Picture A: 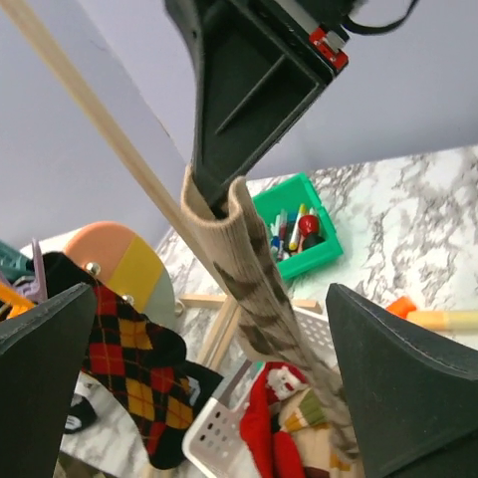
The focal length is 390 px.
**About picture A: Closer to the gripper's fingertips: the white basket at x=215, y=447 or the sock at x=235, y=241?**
the sock

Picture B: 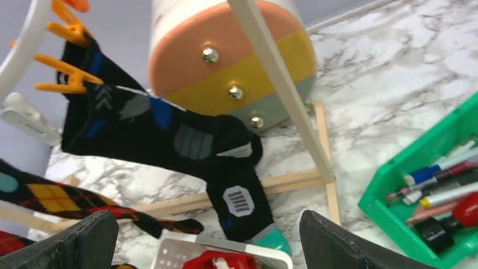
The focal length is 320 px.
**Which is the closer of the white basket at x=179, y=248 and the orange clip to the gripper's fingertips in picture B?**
the orange clip

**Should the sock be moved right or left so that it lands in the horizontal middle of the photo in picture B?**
right

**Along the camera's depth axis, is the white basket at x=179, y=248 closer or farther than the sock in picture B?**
farther

